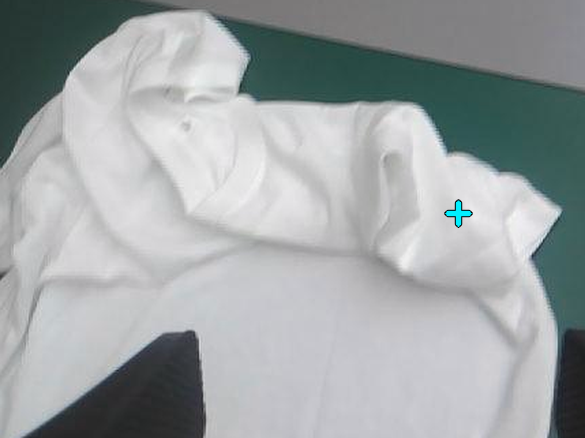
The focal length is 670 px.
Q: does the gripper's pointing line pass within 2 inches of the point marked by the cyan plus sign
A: no
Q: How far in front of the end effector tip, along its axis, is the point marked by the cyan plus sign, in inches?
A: 12.2 inches
